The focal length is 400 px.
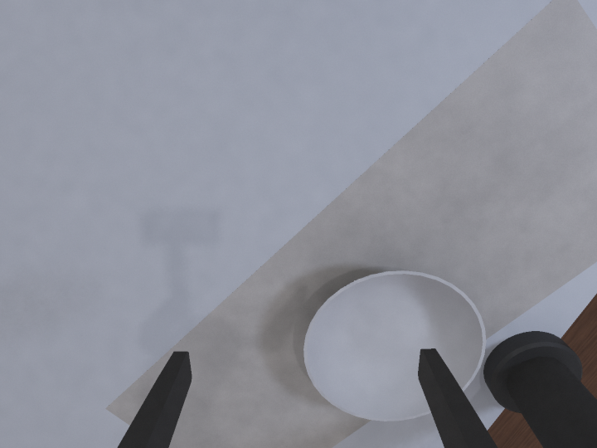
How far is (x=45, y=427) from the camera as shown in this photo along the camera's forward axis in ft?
1.49

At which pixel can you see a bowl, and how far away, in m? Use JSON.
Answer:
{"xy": [387, 343], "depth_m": 0.403}

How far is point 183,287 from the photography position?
38.8 cm

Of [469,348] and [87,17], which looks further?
[469,348]

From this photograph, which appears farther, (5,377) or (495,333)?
(5,377)

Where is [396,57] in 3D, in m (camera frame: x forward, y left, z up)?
(0.315, -0.078, 0.131)

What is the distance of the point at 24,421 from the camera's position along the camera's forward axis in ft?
1.48

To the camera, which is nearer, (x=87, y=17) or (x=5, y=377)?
(x=87, y=17)

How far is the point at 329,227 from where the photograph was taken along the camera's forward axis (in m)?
0.36

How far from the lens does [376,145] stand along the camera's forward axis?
0.34 meters

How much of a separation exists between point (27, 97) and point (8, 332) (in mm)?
241

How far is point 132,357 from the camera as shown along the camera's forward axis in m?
0.42

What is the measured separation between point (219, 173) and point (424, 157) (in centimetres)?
17.8

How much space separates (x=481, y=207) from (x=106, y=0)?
13.80 inches

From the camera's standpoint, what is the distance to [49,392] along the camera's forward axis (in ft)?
1.43

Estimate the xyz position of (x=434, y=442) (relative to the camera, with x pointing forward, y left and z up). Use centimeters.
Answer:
(45.4, -15.5, -24.9)

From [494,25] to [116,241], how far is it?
0.37m

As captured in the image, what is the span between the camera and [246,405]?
17.25 inches
